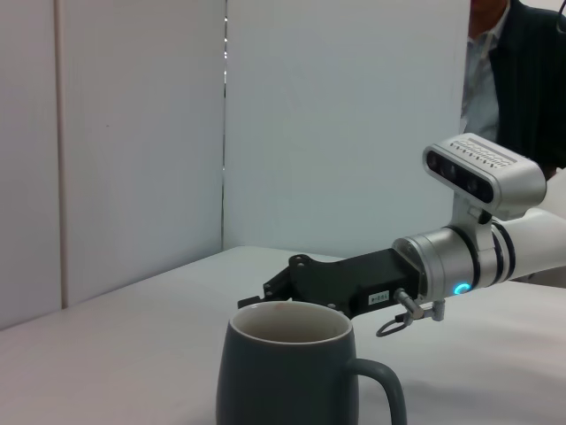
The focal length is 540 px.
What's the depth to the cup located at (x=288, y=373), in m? It's roughly 0.301 m from the lens.
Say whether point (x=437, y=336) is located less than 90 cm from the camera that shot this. yes
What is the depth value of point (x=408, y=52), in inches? About 33.4 in from the camera.
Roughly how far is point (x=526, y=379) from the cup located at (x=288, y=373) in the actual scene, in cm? The distance is about 27.8 cm.
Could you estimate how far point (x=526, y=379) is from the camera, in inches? The camera is 18.7 in from point (x=526, y=379).
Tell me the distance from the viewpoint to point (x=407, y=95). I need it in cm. That's 85.8 cm.
